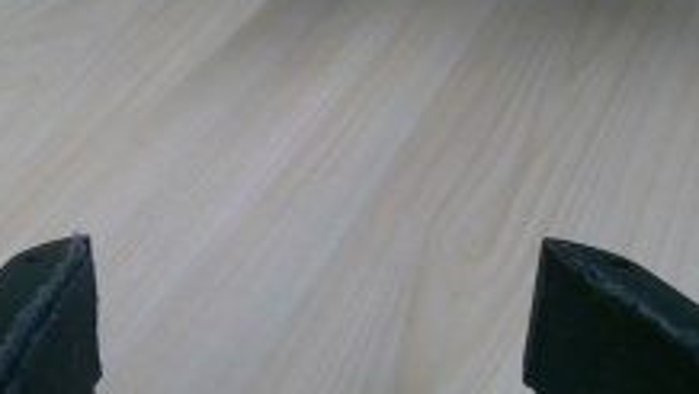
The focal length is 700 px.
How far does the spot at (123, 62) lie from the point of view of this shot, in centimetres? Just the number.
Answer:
25.1
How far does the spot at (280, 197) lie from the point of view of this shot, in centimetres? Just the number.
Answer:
21.6
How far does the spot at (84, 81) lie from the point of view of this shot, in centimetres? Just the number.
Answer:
24.2
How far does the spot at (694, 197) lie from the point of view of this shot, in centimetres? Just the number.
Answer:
23.8
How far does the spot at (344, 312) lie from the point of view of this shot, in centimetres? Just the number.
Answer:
19.1
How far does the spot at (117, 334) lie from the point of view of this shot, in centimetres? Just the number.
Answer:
17.6
